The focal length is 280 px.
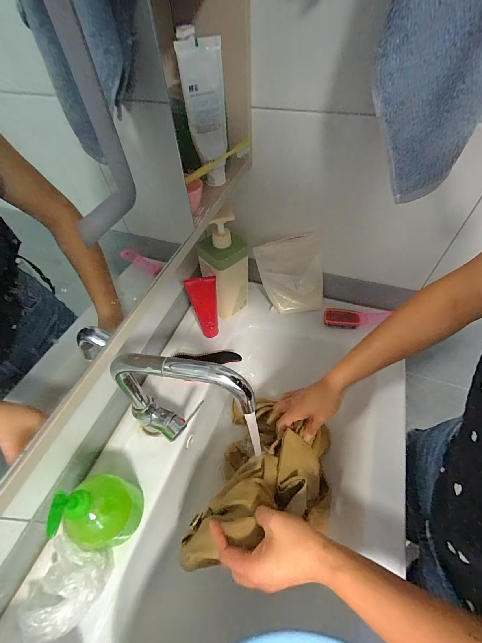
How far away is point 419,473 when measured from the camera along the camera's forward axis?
459 millimetres

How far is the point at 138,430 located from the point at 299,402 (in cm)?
28.7

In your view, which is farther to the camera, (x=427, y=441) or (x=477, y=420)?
(x=427, y=441)

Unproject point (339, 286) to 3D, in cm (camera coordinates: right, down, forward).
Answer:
(22.5, -8.1, 65.1)

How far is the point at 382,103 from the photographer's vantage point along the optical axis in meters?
0.313

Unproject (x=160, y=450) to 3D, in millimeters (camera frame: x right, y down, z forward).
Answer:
(-141, 226, 498)

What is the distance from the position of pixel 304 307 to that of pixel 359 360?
0.774 ft

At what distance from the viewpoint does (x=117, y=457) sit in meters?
0.476

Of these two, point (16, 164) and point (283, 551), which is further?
point (16, 164)

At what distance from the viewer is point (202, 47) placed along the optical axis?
0.310 metres

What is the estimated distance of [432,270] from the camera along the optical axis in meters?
0.531

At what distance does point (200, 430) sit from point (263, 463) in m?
0.187

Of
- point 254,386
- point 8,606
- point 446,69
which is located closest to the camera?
point 446,69

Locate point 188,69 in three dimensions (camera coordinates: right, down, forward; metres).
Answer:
(-0.058, -0.280, 0.316)

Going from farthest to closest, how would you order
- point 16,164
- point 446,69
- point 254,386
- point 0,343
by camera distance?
point 254,386 → point 0,343 → point 16,164 → point 446,69

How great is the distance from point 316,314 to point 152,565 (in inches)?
21.39

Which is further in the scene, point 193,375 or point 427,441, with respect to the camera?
point 427,441

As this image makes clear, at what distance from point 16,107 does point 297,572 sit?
85.8 cm

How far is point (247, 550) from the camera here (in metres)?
0.339

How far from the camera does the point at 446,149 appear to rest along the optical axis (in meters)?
0.316

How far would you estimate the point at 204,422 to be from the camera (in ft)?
1.953

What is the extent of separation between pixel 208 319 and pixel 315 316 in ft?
0.794

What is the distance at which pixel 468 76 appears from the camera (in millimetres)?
277
